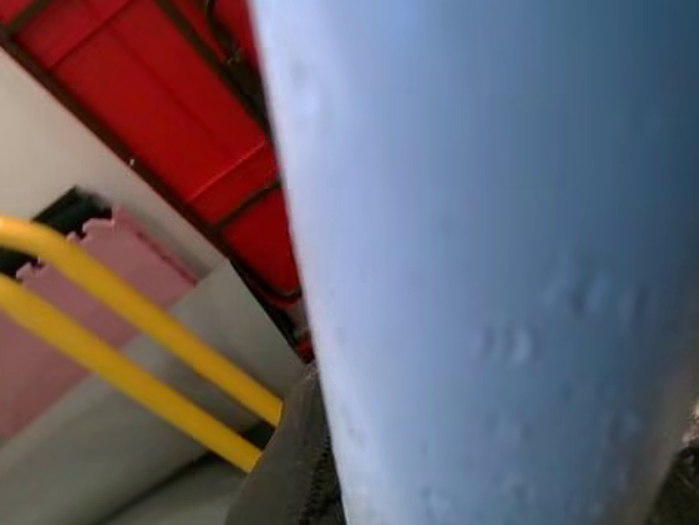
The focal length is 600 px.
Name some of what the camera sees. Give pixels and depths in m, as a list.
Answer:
- pole (500,247): 0.046 m

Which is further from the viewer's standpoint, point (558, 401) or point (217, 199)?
point (217, 199)

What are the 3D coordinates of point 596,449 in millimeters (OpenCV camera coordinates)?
(23, 17, 54)

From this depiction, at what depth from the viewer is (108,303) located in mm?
784

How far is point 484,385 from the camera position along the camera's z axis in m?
0.051

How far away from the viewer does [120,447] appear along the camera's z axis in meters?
0.889

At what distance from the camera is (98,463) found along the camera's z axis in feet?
2.915

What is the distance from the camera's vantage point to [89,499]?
0.891 m

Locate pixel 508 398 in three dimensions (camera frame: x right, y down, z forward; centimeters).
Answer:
(1.4, 1.2, 5.1)

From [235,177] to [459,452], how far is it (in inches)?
36.45

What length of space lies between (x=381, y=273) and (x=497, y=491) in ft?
0.080

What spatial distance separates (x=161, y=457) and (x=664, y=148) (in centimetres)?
95.8

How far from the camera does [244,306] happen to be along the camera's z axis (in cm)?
92.7

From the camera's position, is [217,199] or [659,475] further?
[217,199]

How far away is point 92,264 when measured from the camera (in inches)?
30.23

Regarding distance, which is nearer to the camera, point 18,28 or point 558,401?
point 558,401

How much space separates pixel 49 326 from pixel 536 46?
81.1cm

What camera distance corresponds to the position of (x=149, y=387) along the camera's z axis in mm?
822
